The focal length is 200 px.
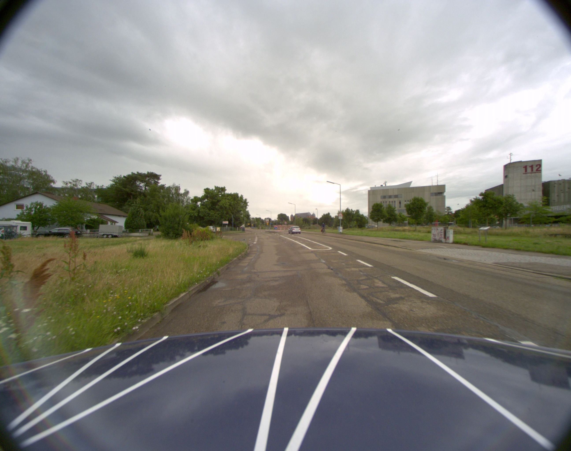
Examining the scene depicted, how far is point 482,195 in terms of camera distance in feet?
81.8

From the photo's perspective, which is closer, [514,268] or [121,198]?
[514,268]

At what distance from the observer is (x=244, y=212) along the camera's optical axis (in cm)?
5977

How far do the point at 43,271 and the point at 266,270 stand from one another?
244 inches

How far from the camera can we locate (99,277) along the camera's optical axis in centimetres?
513

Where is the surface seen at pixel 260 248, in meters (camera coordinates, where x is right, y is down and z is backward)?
(-1.98, 1.56, -15.31)

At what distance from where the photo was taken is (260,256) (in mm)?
11139

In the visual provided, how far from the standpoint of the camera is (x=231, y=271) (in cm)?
770

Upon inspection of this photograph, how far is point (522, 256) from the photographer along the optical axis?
30.6 feet

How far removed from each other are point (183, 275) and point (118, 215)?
57.8 meters

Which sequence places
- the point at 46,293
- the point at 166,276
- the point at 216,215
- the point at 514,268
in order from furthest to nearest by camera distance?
the point at 216,215 → the point at 514,268 → the point at 166,276 → the point at 46,293

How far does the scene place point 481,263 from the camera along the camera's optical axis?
8000 millimetres

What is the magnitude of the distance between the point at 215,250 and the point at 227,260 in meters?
3.10

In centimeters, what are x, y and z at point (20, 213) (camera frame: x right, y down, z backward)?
(-4529, -251, -3413)

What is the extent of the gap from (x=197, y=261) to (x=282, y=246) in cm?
870

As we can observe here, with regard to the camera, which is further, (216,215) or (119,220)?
(119,220)

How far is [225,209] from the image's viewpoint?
1553 inches

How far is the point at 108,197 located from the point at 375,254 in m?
85.5

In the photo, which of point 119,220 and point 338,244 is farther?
point 119,220

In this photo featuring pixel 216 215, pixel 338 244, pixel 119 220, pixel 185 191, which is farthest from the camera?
pixel 185 191

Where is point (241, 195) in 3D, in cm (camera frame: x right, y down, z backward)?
(-1644, -1178, -7360)

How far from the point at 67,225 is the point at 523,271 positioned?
166 ft

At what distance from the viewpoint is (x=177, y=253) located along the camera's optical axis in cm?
932
